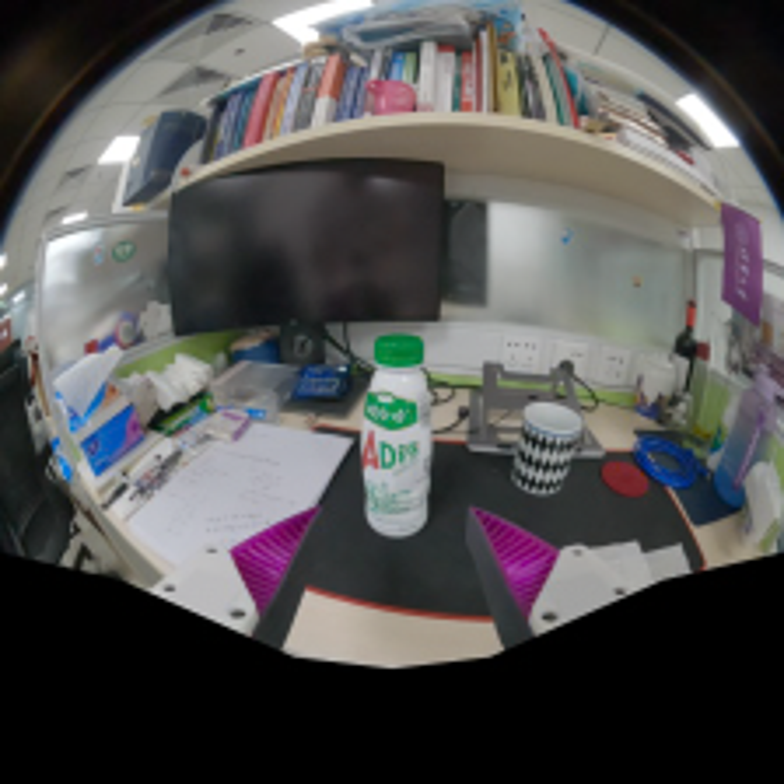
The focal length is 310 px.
Q: If the robot clears objects from right to left in the image, which does it pick first, the black-and-white patterned mug or the bottle at (397, 439)?
A: the black-and-white patterned mug
Q: If the aim is to nudge the black-and-white patterned mug so it ends up nearer the dark monitor, should the gripper contact the black-and-white patterned mug on its right or left side from the camera's perspective?
A: right
Q: In a depth map from this camera where larger values mean farther, would the dark monitor have a smaller value than the black-and-white patterned mug?
A: no
Q: Suppose a depth sensor read the bottle at (397, 439) as exactly as far away as the dark monitor, and the reading for the dark monitor was accurate. Was the reading for the bottle at (397, 439) too high or too low?
A: too high
Q: If y coordinates were measured upward from the bottom edge of the photo, which of the dark monitor or the bottle at (397, 439) would have the larger y?
A: the dark monitor
Q: In image coordinates where y increases downward, which object has the bigger y value: the dark monitor or the bottle at (397, 439)?
A: the bottle
